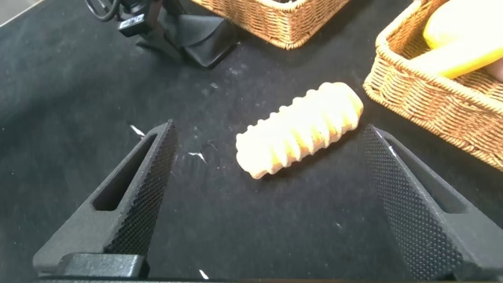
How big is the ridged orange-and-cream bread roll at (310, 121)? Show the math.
Physical size ≈ 14.6 cm
Endpoints: (238, 162), (357, 96)
Size in the image = √((357 - 238)² + (162 - 96)²) = 136 px
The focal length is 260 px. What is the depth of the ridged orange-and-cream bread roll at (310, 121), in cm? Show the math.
Distance from the camera = focal length · physical size / size in the image = 260 · 14.6 / 136 = 27.9 cm
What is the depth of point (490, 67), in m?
0.27
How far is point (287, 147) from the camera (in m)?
0.26
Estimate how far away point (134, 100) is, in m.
0.37
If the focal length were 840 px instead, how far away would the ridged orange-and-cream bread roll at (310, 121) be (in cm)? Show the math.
Distance from the camera = focal length · physical size / size in the image = 840 · 14.6 / 136 = 90.2 cm
